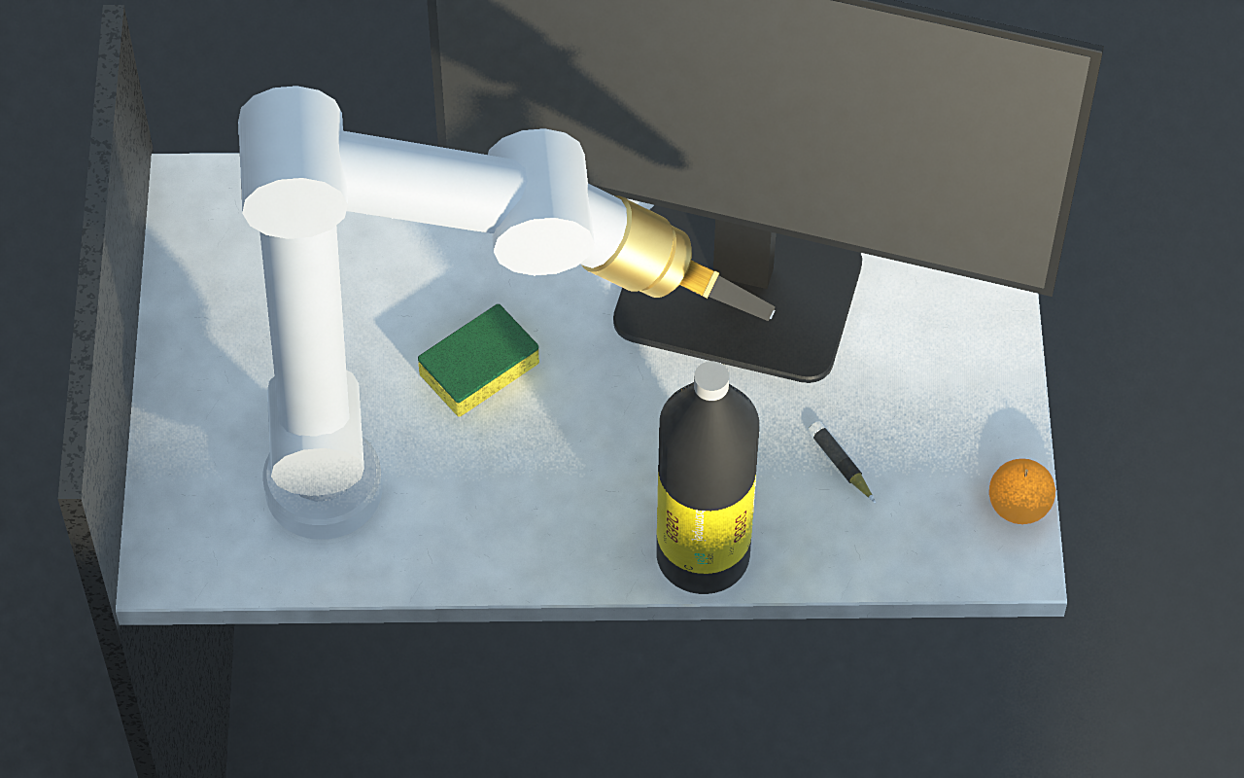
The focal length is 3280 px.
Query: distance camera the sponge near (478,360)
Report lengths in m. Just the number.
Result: 3.14
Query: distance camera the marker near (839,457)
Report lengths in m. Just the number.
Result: 3.10
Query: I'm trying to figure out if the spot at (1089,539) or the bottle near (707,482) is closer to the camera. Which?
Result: bottle near (707,482)
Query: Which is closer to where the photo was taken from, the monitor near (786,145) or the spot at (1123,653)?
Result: monitor near (786,145)
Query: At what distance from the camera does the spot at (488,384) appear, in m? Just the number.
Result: 3.13
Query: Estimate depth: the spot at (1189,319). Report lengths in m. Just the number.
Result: 4.26
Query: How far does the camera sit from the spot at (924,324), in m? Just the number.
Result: 3.20
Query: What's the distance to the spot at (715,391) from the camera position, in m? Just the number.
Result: 2.80
